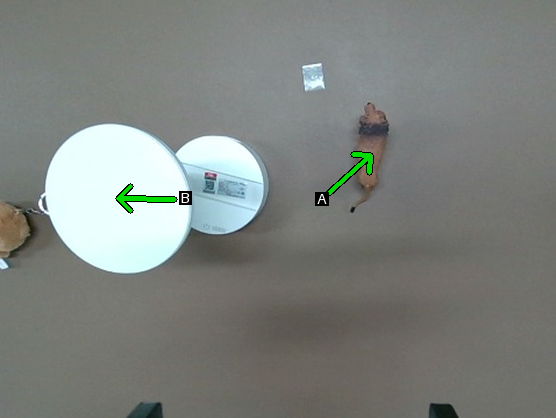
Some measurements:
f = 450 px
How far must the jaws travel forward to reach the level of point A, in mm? Approx. 352 mm.
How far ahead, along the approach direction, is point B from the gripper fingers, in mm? Approx. 191 mm.
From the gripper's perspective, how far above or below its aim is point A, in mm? Just 130 mm up.
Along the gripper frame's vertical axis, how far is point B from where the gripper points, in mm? Go 81 mm up.
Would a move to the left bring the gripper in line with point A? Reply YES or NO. NO
